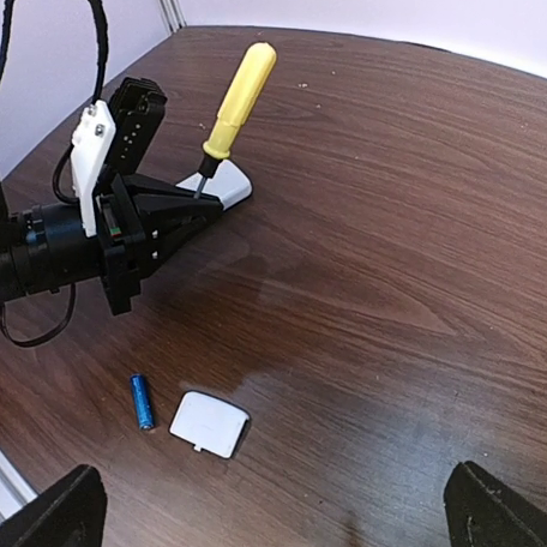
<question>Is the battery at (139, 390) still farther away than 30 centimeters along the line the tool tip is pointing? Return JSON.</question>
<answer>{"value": false}</answer>
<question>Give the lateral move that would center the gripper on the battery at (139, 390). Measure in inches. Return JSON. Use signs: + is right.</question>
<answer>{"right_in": -3.9}</answer>
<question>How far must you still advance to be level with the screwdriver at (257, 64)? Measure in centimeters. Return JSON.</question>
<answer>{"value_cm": 19.2}</answer>
